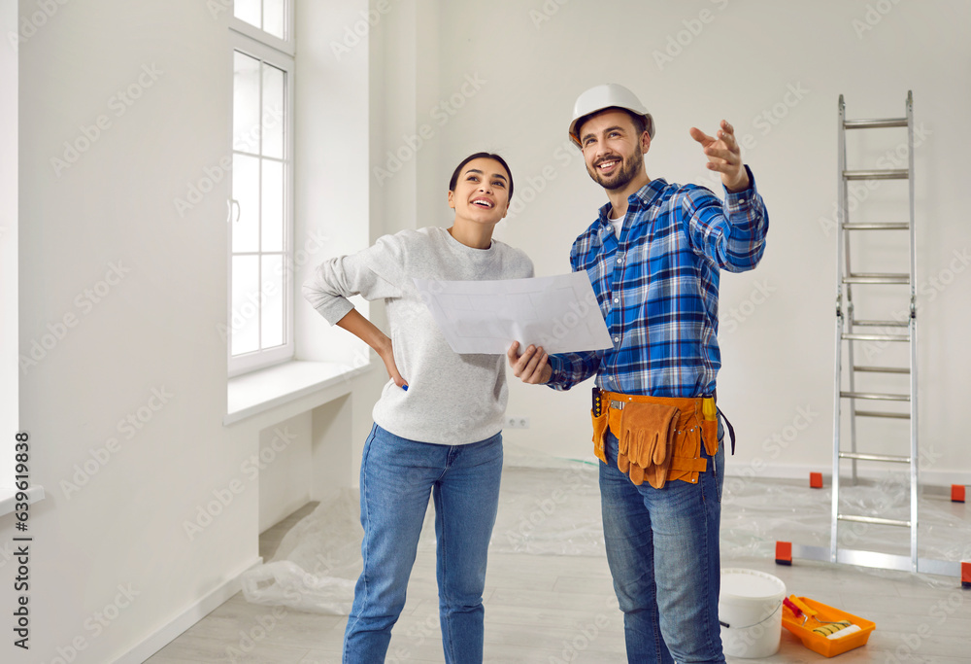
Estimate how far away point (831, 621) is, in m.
2.402
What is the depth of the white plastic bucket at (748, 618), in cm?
231.6
